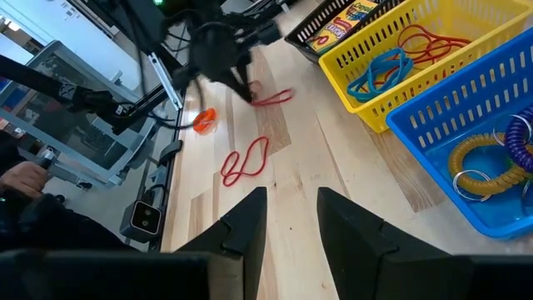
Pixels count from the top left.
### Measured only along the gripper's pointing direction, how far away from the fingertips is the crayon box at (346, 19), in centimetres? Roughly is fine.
32

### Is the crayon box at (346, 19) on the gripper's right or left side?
right

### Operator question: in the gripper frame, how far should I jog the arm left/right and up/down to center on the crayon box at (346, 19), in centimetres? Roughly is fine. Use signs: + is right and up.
10, 10

